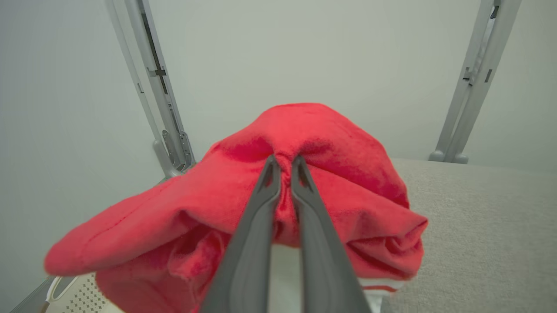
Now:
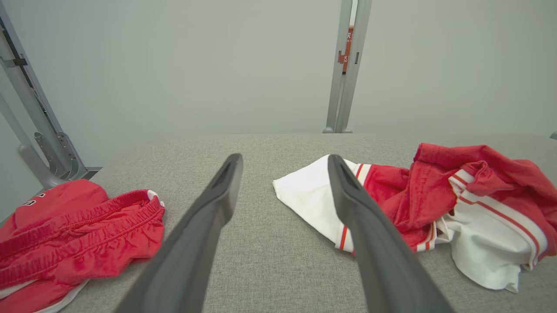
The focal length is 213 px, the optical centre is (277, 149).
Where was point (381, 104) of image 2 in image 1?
[512, 129]
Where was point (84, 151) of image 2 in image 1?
[196, 148]
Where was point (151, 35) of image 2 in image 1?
[269, 52]
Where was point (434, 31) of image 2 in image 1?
out of view
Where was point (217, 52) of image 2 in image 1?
[328, 68]
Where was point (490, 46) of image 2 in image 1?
out of view
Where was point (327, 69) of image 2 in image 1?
[448, 87]
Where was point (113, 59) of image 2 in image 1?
[233, 74]
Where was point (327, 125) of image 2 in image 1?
[437, 148]
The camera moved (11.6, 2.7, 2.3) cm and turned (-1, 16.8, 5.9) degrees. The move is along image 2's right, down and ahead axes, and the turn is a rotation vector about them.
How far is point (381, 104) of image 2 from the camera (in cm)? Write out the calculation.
Same point in image 1: (512, 129)
Lens distortion: too large to triangulate
Depth ~ 73.3 cm
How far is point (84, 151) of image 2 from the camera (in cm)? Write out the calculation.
Same point in image 1: (196, 148)
Lens distortion: too large to triangulate
Depth ~ 79.6 cm
